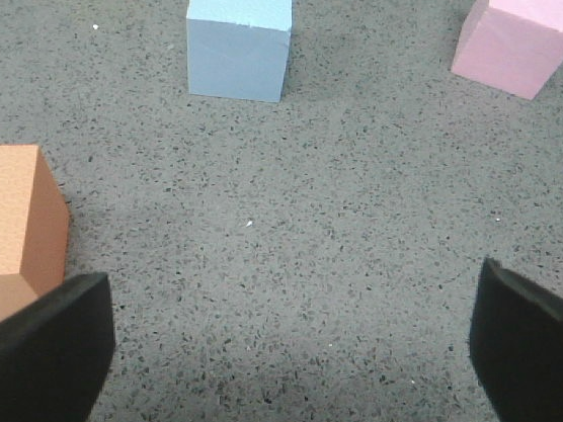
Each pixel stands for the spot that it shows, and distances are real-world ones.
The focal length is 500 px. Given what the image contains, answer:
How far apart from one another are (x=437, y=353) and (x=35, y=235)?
0.196 m

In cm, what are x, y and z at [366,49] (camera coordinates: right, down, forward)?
(6.3, -12.1, 36.6)

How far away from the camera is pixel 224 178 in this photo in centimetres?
29.2

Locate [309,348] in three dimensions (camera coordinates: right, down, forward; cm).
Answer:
(1.4, 6.8, 24.8)

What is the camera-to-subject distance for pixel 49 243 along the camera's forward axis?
22.6 centimetres

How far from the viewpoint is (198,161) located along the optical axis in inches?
11.66

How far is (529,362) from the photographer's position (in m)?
0.081

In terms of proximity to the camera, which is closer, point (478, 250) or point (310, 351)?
point (310, 351)

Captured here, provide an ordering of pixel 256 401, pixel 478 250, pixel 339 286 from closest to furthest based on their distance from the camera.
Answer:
1. pixel 256 401
2. pixel 339 286
3. pixel 478 250

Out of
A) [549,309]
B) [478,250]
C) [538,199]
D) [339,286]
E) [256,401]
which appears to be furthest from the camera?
[538,199]

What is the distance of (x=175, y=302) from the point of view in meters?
0.251

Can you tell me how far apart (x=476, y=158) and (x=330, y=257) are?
12.8 cm

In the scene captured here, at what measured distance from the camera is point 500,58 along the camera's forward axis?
0.340 m

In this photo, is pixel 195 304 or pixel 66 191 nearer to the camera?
pixel 195 304

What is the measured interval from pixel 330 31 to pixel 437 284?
207 millimetres

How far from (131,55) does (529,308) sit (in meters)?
0.312

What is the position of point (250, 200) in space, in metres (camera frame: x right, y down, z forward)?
(-0.018, -0.006, 0.286)

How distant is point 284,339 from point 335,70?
0.197m

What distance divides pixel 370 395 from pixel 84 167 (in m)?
0.195

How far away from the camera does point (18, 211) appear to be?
200 mm

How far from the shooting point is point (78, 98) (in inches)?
12.13

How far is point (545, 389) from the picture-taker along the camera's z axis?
0.078m

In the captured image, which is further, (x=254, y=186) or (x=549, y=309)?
(x=254, y=186)
